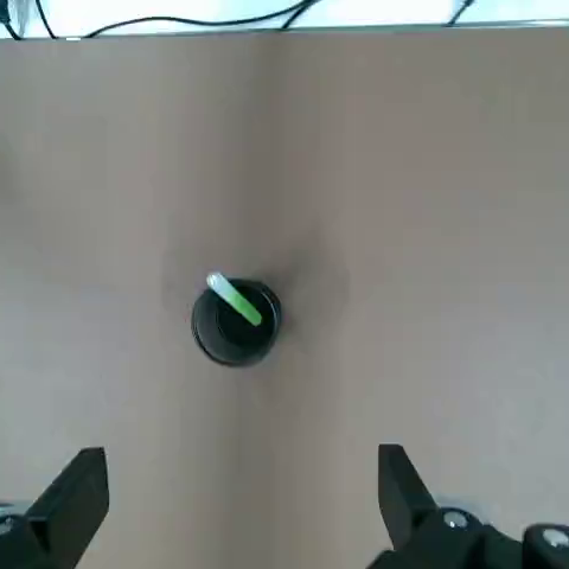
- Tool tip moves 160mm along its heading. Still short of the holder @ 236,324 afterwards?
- yep
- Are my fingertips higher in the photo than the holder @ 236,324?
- nope
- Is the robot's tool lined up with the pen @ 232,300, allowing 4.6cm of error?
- yep
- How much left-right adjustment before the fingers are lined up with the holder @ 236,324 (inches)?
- left by 1.3in
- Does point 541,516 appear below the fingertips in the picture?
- yep
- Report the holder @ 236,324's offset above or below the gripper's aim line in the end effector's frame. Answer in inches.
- down by 1.3in
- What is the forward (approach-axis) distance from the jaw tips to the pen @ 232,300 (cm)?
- approx. 30.6cm
